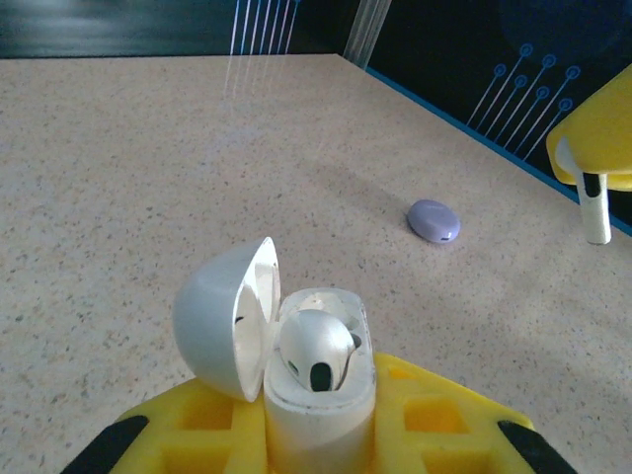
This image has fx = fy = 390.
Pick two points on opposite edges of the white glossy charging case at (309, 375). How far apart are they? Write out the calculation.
Physical size ≈ 4.4 cm
Endpoints: (212, 260), (369, 445)
Size in pixels = √((369 − 212)² + (445 − 260)²) = 243 px
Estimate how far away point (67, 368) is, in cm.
18.8
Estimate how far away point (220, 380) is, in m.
0.063
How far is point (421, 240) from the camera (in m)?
0.355
